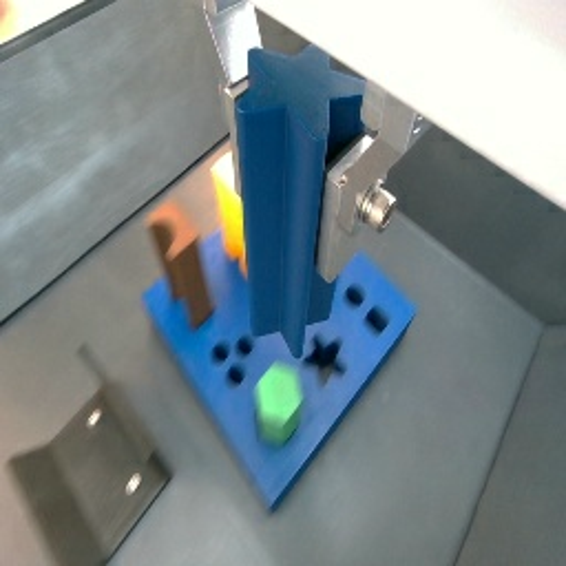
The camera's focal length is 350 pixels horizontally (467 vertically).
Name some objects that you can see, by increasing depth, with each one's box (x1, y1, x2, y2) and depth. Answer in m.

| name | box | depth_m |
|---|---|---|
| green hexagonal block | [254, 363, 303, 444] | 0.301 |
| brown block | [146, 201, 214, 327] | 0.322 |
| gray metal bracket | [9, 385, 170, 566] | 0.353 |
| yellow block | [210, 153, 245, 274] | 0.361 |
| blue peg board | [144, 232, 416, 509] | 0.394 |

